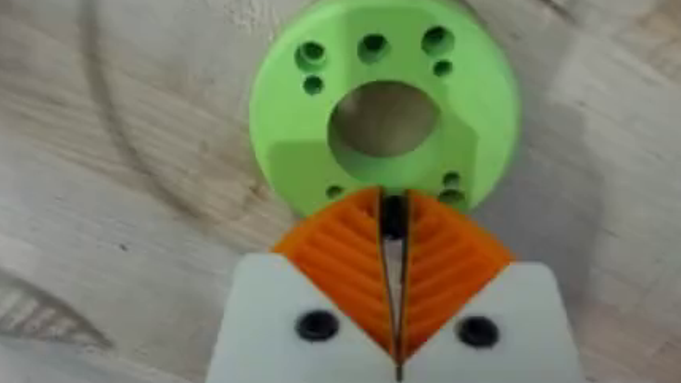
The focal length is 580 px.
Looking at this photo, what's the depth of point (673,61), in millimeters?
188 millimeters
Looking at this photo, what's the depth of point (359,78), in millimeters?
177 millimeters
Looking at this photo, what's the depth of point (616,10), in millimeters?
181 millimeters
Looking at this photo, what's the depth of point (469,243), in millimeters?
166 millimeters
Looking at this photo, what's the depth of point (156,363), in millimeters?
278 millimeters
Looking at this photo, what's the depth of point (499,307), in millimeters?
143 millimeters
